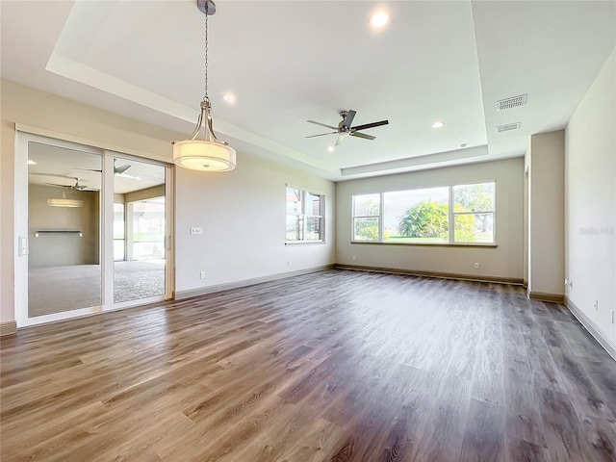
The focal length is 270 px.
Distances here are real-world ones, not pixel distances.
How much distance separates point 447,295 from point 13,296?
20.2 feet

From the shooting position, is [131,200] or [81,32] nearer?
[81,32]

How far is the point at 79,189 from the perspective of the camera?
382cm

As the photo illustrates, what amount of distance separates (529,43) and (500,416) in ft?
9.51

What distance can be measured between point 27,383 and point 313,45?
3.74 m

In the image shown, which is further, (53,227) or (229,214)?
(229,214)

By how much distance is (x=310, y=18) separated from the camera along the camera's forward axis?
90.2 inches

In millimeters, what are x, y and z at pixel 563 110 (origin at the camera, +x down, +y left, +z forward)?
(-1601, -3388, 3541)

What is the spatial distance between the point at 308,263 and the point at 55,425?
6.23 meters

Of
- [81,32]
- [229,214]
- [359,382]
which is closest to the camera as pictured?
[359,382]

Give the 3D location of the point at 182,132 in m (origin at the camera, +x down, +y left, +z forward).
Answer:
(-1.66, 2.11, 4.49)

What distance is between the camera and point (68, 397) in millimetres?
1854

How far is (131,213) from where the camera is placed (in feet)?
15.4

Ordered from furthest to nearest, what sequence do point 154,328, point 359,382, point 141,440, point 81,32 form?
point 154,328 → point 81,32 → point 359,382 → point 141,440

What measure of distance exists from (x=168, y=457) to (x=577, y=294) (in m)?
4.84

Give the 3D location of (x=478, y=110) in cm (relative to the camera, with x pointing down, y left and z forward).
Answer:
(-180, -255, 398)

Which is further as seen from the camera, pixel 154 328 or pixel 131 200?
pixel 131 200

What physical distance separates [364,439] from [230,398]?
0.93m

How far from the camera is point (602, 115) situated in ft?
8.94

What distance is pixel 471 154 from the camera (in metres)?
5.89

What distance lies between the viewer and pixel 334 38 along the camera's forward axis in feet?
8.27

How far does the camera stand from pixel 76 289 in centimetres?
377

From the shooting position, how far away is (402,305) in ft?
13.8
